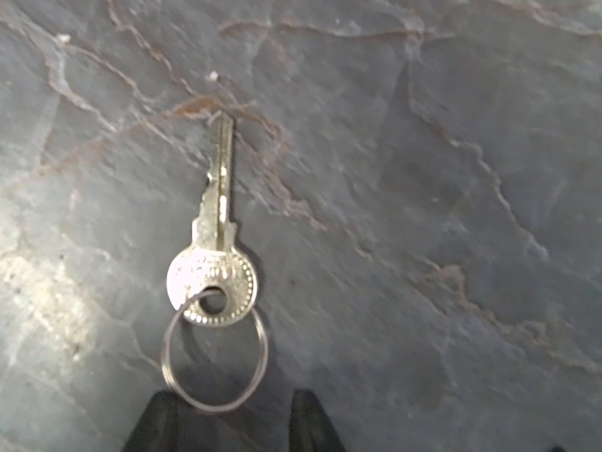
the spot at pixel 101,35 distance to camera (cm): 9
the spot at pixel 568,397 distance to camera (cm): 12
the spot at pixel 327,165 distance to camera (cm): 10
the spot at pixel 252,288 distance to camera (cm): 10
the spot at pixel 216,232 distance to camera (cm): 10
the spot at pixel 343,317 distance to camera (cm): 11
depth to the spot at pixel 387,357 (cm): 11
